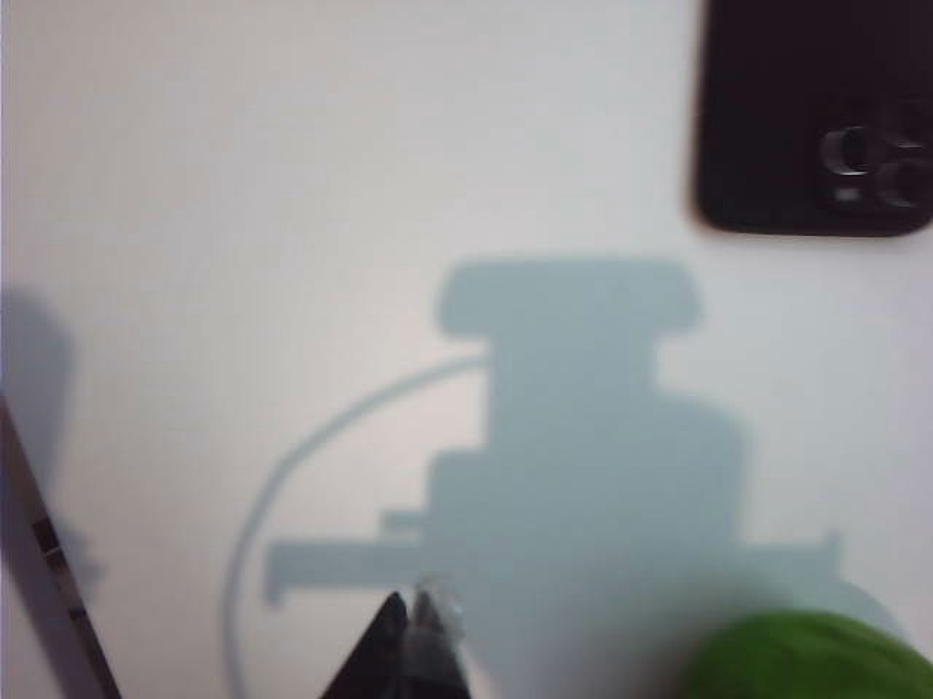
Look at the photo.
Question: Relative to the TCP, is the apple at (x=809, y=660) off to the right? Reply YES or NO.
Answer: YES

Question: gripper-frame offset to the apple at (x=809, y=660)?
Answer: 0.094 m to the right / 0.077 m down / 0.044 m forward

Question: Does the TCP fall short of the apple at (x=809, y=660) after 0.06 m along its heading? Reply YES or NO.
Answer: NO

